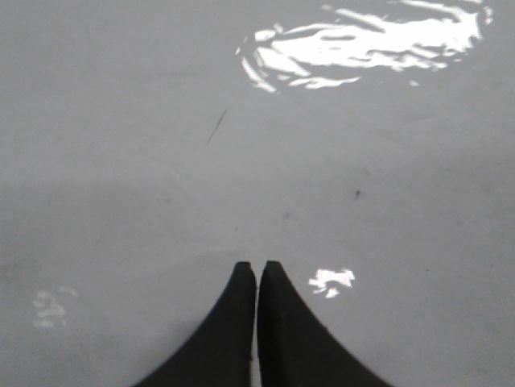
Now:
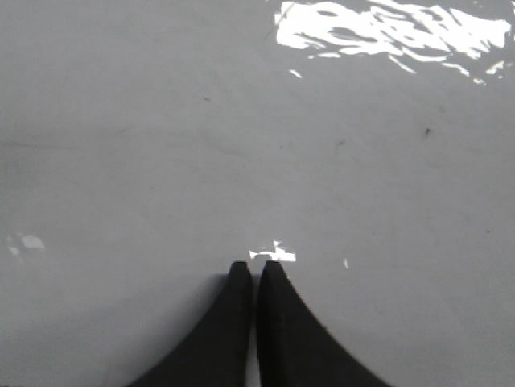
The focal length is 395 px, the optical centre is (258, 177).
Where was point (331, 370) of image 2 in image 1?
on the gripper
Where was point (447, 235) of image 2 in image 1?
[391, 278]
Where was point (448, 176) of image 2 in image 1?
[384, 225]
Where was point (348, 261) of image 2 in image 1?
hidden
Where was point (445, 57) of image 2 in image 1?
[365, 123]
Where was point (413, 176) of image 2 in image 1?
[353, 230]
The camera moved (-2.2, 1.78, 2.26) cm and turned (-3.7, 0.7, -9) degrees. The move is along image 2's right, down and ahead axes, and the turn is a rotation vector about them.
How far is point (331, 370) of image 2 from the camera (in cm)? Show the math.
Match in image 1: it moves with the camera, so can't triangulate
Depth by eye ≈ 6.5 cm
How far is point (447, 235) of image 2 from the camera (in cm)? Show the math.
Match in image 1: (391, 278)
Lens distortion: small
Corrected for the turn = (391, 278) rotated by (3.7, -0.7, 9) degrees = (369, 270)
Disparity in x = 369 − 447 = -78 px
Pixels from centre = 369 − 258 = 111 px
Depth = (focal length × move right − pixels from centre × move ahead) / disparity = (395 × (-2.2) − 111 × 2.26) / (-78) = (-869 − 250.86) / (-78) = -1119.86 / (-78) = 14.4 cm
